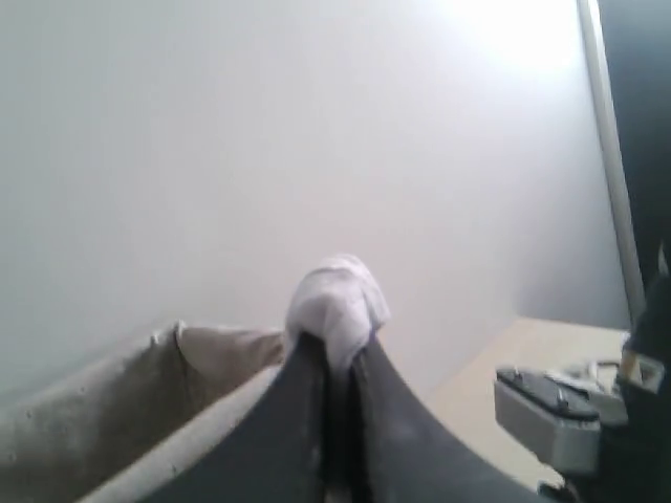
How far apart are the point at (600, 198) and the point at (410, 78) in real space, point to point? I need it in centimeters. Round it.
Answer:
69 cm
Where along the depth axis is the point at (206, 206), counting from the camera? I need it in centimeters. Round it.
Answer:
62 cm
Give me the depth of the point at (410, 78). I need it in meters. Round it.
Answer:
0.84 m
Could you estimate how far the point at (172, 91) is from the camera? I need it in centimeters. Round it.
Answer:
59 cm
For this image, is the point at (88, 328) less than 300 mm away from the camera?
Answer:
no
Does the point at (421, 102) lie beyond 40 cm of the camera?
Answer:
yes
